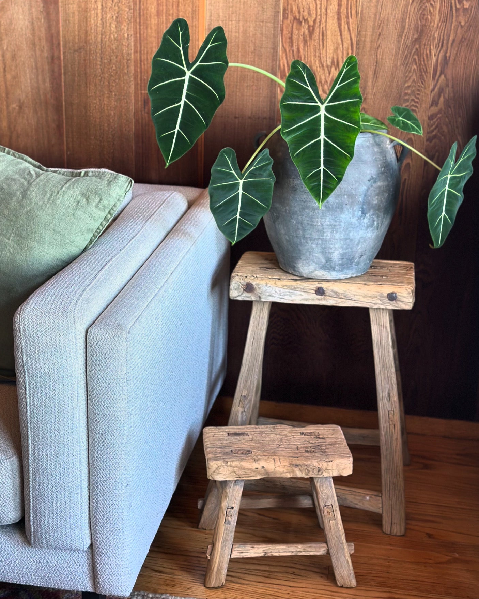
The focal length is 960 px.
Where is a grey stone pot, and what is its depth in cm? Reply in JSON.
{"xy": [338, 215], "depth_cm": 192.6}
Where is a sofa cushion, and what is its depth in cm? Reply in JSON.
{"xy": [66, 363], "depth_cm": 161.4}
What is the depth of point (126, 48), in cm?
228.0
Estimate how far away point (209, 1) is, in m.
2.223
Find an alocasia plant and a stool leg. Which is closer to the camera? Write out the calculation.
Alocasia plant: at (298, 129), depth ≈ 172.6 cm
Stool leg: at (389, 423), depth ≈ 203.1 cm
Comparison: 172.6 < 203.1
Answer: alocasia plant
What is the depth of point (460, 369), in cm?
240.3
